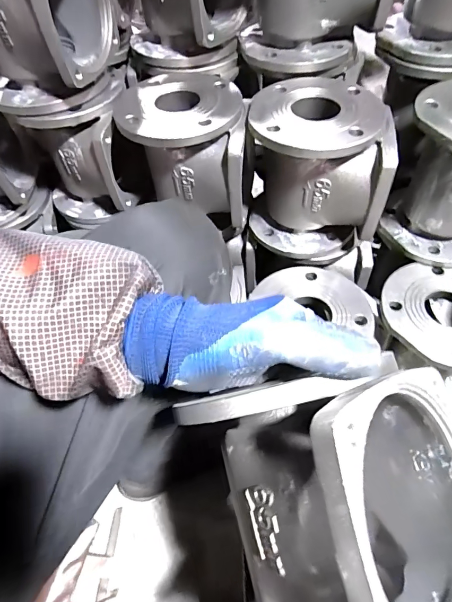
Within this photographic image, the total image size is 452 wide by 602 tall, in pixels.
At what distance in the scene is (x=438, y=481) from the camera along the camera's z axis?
0.935 feet

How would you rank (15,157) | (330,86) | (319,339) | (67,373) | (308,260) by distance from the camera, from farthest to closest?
(15,157) > (308,260) > (330,86) > (67,373) > (319,339)

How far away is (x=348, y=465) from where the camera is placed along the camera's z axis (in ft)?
0.620

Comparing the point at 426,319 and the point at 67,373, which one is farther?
the point at 426,319

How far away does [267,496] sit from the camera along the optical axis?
0.806 ft

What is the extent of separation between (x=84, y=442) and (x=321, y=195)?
16.82 inches

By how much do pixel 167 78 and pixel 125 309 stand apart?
0.491 meters

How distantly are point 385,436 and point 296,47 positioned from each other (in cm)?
54.9

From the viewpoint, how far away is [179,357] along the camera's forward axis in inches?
8.88

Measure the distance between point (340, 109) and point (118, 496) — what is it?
25.79 inches

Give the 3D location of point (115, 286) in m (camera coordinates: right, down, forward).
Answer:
(-0.068, -0.009, 0.237)

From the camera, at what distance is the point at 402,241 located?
1.995ft

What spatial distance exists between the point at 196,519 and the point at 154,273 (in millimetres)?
493

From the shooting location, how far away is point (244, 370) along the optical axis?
0.224m

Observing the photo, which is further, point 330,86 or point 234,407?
point 330,86

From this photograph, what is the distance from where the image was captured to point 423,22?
1.768ft

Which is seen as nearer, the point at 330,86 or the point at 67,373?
the point at 67,373

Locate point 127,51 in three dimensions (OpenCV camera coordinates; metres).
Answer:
(-0.171, -0.431, 0.665)

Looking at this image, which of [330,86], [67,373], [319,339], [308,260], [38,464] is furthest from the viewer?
[308,260]

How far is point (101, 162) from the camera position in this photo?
592 millimetres

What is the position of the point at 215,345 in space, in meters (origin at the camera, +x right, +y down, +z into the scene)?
(-0.006, 0.025, 0.218)

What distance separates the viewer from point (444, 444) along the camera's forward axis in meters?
0.278

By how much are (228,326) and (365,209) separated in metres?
0.393
